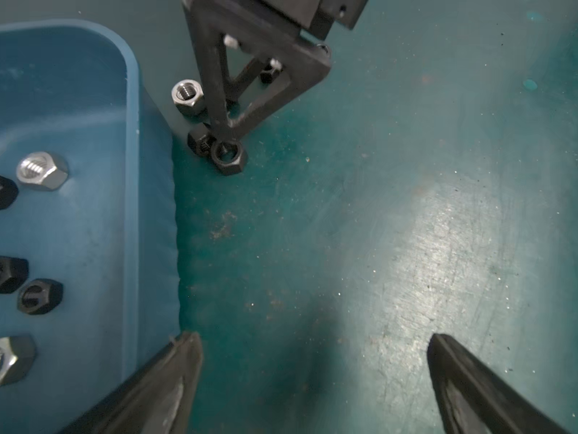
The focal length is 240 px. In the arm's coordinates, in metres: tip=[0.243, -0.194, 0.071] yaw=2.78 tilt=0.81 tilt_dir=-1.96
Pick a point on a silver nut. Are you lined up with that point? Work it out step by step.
Silver nut: pixel (42, 167)
Spot straight below the gripper: (312, 330)
Error right in the image ≈ -0.188 m
Error up in the image ≈ 0.099 m
Image right, in the arm's axes = (cos(yaw), sin(yaw)) = (cos(2.78), sin(2.78)) = (-0.935, 0.354)
Image up, in the arm's axes = (-sin(yaw), cos(yaw)) = (-0.354, -0.935)
Move = error right × image right + error up × image up = -0.188 × (-0.935, 0.354) + 0.099 × (-0.354, -0.935) = (0.141, -0.159) m
New position = tip + move = (0.243, -0.194) + (0.141, -0.159) = (0.384, -0.353) m
Distance to move = √(0.141² + (-0.159)²) = 0.213 m
Lined up (within 0.02 m)? 0.213 ≥ 0.02, so no
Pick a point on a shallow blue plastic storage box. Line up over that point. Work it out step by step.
Shallow blue plastic storage box: pixel (59, 95)
Spot straight below the gripper: (312, 330)
Error right in the image ≈ -0.182 m
Error up in the image ≈ 0.147 m
Image right, in the arm's axes = (cos(yaw), sin(yaw)) = (cos(2.78), sin(2.78)) = (-0.935, 0.354)
Image up, in the arm's axes = (-sin(yaw), cos(yaw)) = (-0.354, -0.935)
Move = error right × image right + error up × image up = -0.182 × (-0.935, 0.354) + 0.147 × (-0.354, -0.935) = (0.118, -0.202) m
New position = tip + move = (0.243, -0.194) + (0.118, -0.202) = (0.361, -0.396) m
Distance to move = √(0.118² + (-0.202)²) = 0.234 m
Lined up before moving (within 0.02 m)? 0.234 ≥ 0.02, so no
